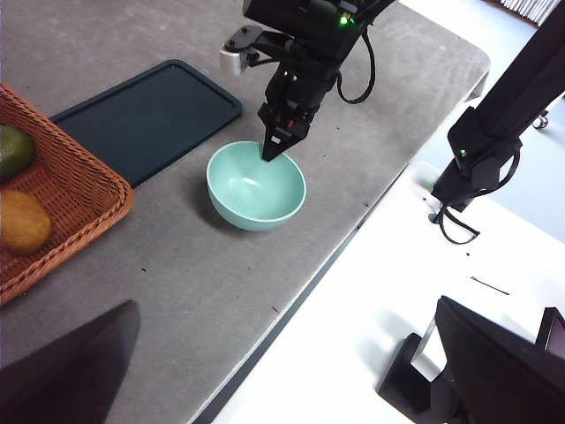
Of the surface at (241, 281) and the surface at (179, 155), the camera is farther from the surface at (179, 155).
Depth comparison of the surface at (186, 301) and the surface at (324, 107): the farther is the surface at (324, 107).
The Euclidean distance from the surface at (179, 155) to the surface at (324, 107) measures 28 centimeters.
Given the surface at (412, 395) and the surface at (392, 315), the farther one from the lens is the surface at (392, 315).
